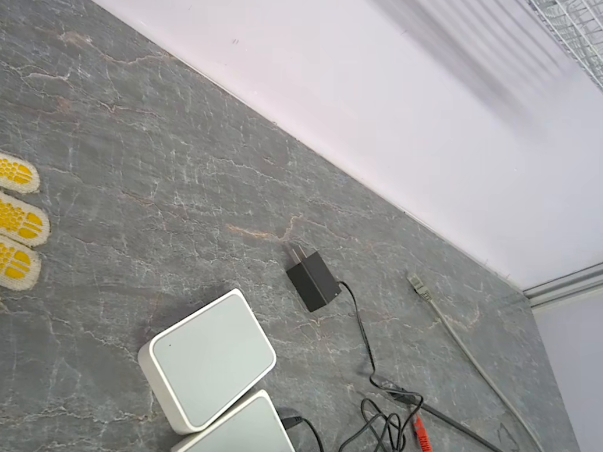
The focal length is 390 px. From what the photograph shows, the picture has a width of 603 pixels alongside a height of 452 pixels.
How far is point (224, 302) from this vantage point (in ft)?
1.05

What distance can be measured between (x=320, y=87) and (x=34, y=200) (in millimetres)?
387

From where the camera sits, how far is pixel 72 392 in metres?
0.23

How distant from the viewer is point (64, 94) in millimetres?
327

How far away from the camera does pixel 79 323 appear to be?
0.25 metres

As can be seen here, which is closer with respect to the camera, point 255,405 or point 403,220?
point 255,405

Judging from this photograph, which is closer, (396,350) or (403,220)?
(396,350)

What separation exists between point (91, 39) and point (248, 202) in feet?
0.74

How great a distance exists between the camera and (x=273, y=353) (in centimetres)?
33.4

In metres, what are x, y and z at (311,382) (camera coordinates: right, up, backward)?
(0.008, -0.141, -0.379)

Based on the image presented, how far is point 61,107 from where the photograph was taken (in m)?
0.32

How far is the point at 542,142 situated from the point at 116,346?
63.5cm

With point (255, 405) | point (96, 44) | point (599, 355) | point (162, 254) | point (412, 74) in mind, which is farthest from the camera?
point (599, 355)

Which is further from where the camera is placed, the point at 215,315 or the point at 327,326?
the point at 327,326

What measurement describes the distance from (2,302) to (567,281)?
3.197ft

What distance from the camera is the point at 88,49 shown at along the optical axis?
14.69 inches

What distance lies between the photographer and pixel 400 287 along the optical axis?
57.2cm

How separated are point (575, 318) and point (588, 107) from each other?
425 mm

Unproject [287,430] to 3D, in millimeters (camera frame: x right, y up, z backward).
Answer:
(-13, -165, -333)

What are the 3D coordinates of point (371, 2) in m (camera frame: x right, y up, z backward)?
(0.070, 0.231, -0.485)

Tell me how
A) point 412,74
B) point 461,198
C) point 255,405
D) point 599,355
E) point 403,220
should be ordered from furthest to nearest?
point 599,355 > point 461,198 > point 403,220 > point 412,74 > point 255,405

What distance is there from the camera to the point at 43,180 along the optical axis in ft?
0.91

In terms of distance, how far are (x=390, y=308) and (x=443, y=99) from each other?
0.27 m
